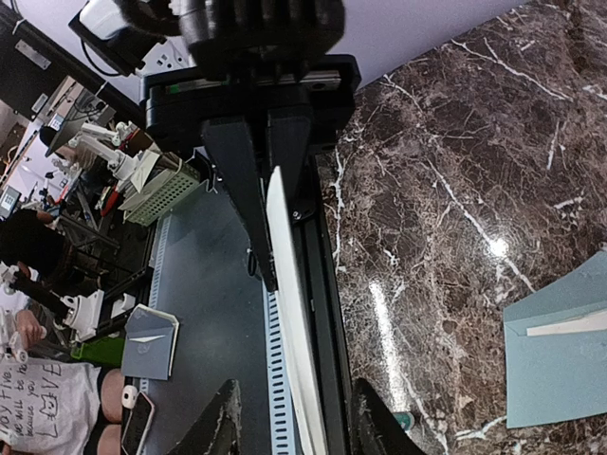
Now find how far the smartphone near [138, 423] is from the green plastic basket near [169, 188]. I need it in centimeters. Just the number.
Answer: 57.9
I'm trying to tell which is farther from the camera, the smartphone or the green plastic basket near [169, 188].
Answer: green plastic basket
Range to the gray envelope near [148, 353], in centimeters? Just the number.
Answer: 61.8
